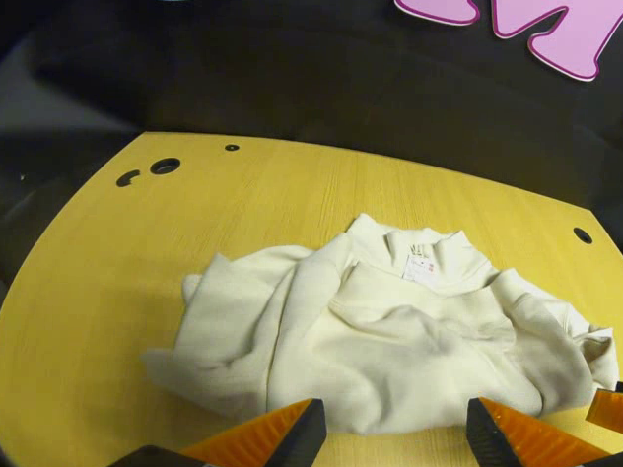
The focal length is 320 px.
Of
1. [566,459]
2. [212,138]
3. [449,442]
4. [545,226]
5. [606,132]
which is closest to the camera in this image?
[566,459]

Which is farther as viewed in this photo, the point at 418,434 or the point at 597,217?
the point at 597,217

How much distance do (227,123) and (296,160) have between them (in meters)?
0.163

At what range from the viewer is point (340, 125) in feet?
1.749

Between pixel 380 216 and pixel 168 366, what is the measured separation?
0.390 meters

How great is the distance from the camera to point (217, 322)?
0.984 feet

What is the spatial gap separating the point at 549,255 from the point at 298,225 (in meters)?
0.457

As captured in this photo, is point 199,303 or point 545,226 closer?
point 199,303

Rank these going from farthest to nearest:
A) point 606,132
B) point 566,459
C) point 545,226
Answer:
1. point 545,226
2. point 606,132
3. point 566,459

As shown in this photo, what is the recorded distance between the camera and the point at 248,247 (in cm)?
42.6

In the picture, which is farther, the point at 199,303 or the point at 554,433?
the point at 199,303

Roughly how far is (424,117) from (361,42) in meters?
0.190

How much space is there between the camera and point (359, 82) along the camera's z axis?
438mm

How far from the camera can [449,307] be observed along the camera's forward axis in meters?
0.353

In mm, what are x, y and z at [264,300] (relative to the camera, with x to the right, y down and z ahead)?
(-54, 83, 342)

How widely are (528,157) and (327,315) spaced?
0.513 metres

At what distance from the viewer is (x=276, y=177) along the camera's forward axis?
56.1 cm

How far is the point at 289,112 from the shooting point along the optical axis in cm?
52.0

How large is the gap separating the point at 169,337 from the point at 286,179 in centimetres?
35.7

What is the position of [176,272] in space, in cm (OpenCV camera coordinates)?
(-17.8, 5.1, 38.3)

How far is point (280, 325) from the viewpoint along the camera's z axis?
0.314 metres

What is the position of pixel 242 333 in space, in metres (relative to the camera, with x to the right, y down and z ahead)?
(-0.074, 0.111, 0.302)

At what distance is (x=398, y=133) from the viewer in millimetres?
527
